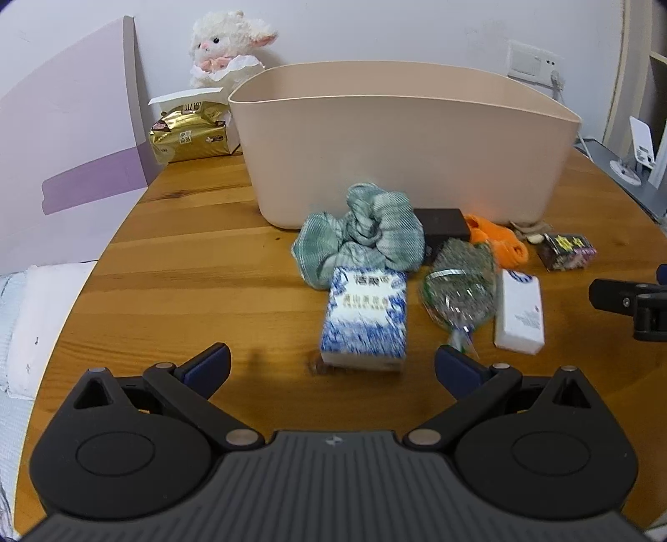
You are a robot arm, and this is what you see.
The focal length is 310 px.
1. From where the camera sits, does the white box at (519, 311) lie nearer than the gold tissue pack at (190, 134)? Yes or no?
yes
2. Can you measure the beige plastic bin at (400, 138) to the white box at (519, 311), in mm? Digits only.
140
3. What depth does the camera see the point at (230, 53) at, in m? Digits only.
0.397
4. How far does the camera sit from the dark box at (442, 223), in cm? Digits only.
21.9
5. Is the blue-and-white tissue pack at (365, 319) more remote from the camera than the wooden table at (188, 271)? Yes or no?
no
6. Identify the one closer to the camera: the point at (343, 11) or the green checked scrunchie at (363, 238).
green checked scrunchie at (363, 238)
